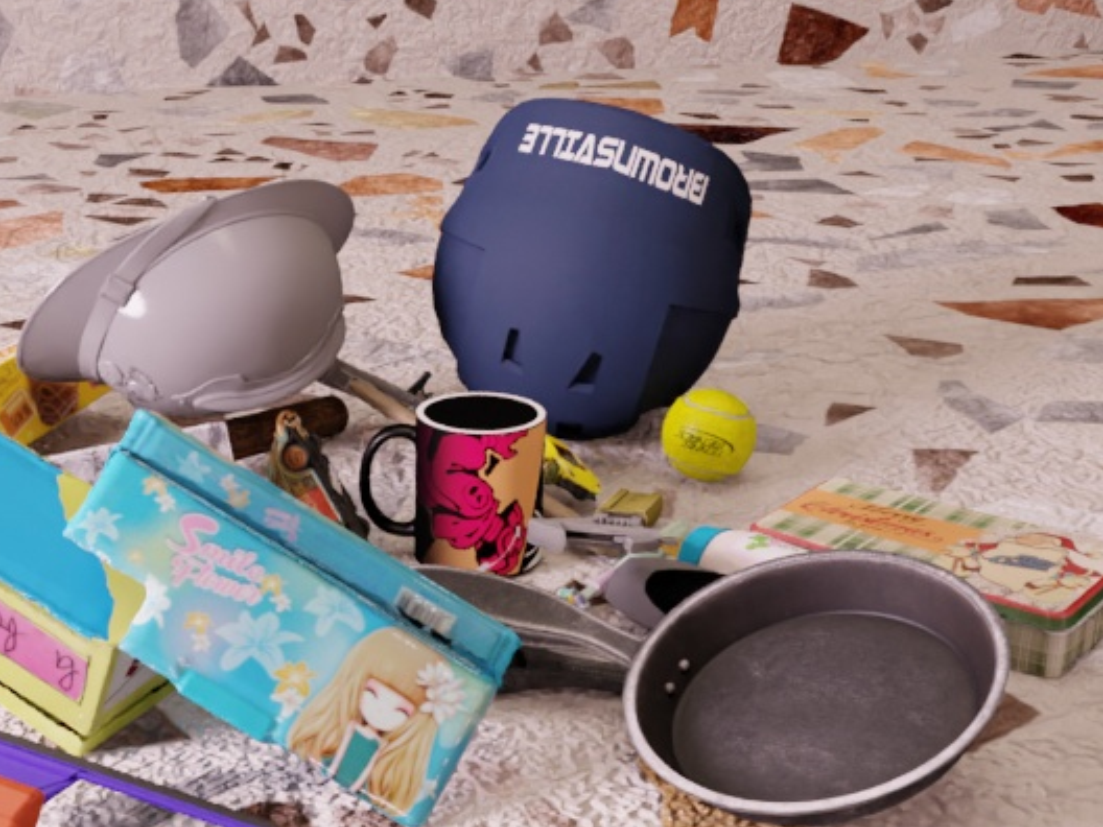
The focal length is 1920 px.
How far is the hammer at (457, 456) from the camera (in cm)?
134.7
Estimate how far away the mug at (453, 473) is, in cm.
122.3
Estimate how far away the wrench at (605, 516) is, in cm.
118.4
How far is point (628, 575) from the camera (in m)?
1.196
